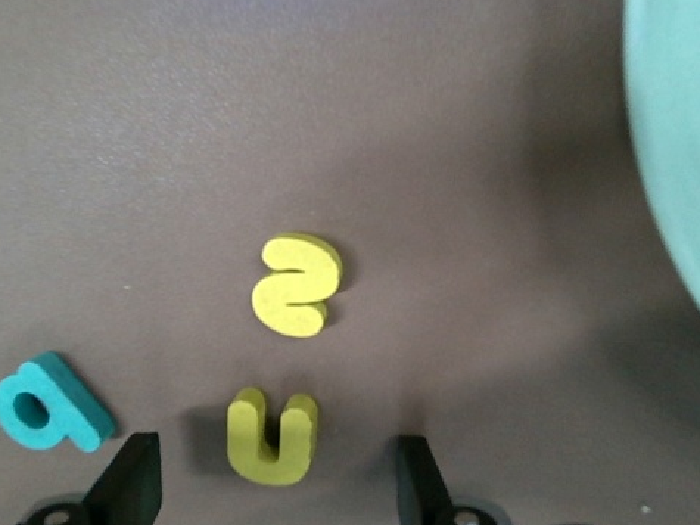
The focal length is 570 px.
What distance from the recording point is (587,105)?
0.424ft

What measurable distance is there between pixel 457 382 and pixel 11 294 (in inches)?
5.01

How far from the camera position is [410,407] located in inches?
5.97

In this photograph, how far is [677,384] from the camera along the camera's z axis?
14.1 centimetres

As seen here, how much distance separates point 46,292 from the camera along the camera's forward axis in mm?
157

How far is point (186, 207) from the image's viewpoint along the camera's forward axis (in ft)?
0.480

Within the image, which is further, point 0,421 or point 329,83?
point 0,421

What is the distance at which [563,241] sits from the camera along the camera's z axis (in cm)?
13.7

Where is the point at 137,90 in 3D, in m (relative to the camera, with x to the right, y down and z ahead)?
(-0.054, -0.044, 0.141)

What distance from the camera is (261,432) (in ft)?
0.505

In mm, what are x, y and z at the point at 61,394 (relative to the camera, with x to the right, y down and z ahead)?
(-80, 37, 154)

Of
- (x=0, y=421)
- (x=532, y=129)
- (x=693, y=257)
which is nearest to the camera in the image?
(x=693, y=257)

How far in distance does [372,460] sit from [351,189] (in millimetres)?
74

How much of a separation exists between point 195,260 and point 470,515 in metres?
0.090

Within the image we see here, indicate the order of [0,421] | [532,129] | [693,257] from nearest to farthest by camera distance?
[693,257], [532,129], [0,421]

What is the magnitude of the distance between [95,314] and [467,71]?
11.7 centimetres

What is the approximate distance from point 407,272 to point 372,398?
3.6 cm

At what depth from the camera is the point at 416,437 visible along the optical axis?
0.152 meters

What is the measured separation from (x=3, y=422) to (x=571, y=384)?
0.512ft

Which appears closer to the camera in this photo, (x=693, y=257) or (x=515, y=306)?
(x=693, y=257)

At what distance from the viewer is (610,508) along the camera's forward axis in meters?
0.151

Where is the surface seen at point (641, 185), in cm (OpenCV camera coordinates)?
(6.6, -1.8, 13.1)
